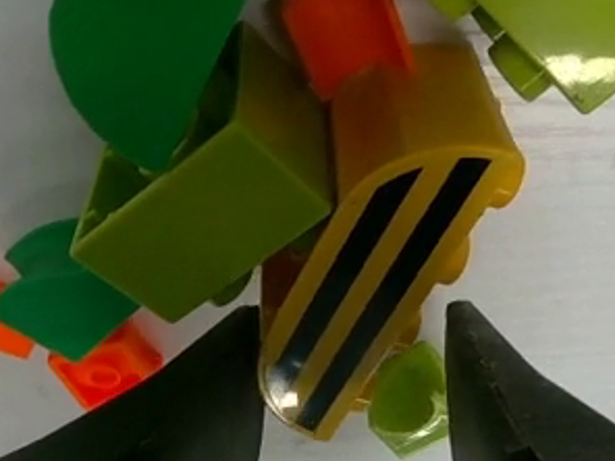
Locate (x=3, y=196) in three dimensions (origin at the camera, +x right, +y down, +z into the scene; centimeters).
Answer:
(-5.2, -0.6, 14.5)

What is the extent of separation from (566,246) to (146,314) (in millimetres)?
83

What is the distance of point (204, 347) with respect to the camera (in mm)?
120

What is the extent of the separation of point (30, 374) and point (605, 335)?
0.397 feet

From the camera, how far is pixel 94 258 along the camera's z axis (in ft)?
0.380

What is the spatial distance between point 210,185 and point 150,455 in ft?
0.128

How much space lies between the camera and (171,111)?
10.2cm

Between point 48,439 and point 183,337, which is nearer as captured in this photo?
point 48,439

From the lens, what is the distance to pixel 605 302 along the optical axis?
0.167m

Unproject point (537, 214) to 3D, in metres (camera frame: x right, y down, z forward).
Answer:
(0.043, -0.003, 0.152)

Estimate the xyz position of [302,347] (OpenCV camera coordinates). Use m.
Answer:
(-0.001, 0.018, 0.128)

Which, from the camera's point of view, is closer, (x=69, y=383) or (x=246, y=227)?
(x=246, y=227)

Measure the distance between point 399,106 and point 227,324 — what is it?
43 millimetres

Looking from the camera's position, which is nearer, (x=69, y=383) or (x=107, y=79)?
(x=107, y=79)

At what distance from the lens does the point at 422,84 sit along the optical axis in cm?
12.0

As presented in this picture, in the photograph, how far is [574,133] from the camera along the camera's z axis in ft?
0.463

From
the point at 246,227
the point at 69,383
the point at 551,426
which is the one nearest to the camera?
the point at 551,426

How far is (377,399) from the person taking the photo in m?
0.168

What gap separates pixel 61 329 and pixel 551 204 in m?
0.091

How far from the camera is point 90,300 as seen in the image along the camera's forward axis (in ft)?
0.463

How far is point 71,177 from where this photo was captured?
144mm

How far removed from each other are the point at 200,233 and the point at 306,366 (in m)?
0.030

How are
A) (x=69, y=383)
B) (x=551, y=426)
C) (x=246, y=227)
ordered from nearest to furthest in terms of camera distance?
1. (x=551, y=426)
2. (x=246, y=227)
3. (x=69, y=383)
